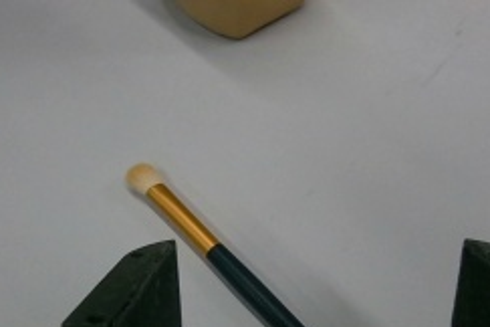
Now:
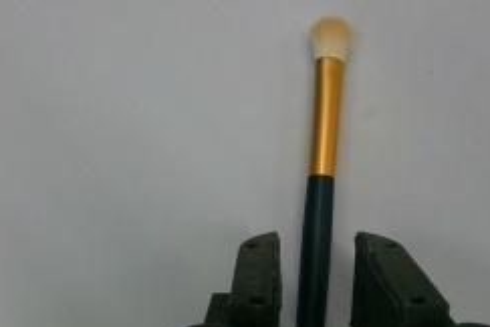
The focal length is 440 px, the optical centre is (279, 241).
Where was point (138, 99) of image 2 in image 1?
[125, 196]
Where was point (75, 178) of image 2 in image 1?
[71, 255]
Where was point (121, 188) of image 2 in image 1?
[109, 261]
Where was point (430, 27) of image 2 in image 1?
[344, 138]
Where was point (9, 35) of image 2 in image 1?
[28, 158]
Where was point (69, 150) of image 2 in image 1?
[68, 235]
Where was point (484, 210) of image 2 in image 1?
[401, 259]
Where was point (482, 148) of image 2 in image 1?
[393, 215]
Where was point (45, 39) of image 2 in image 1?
[56, 159]
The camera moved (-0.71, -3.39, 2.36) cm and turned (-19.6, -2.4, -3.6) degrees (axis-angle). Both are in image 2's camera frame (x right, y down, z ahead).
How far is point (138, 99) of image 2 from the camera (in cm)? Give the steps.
Match in image 1: (125, 196)
Lens distortion: small
Corrected for the turn = (125, 196) rotated by (19.6, 2.4, 3.6) degrees = (139, 23)
Disparity in y = 23 - 99 = -76 px
Pixels from centre = 23 - 241 = -218 px
Depth = (focal length * move down - pixels from centre * move ahead) / disparity = (440 * (-3.39) - (-218) * 2.36) / (-76) = (-1491.6 - (-514.48)) / (-76) = -977.12 / (-76) = 12.9 cm
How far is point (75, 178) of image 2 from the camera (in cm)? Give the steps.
Match in image 1: (71, 255)
Lens distortion: small
Corrected for the turn = (71, 255) rotated by (19.6, 2.4, 3.6) degrees = (87, 88)
Disparity in y = 88 - 178 = -90 px
Pixels from centre = 88 - 241 = -153 px
Depth = (focal length * move down - pixels from centre * move ahead) / disparity = (440 * (-3.39) - (-153) * 2.36) / (-90) = (-1491.6 - (-361.08)) / (-90) = -1130.52 / (-90) = 12.6 cm
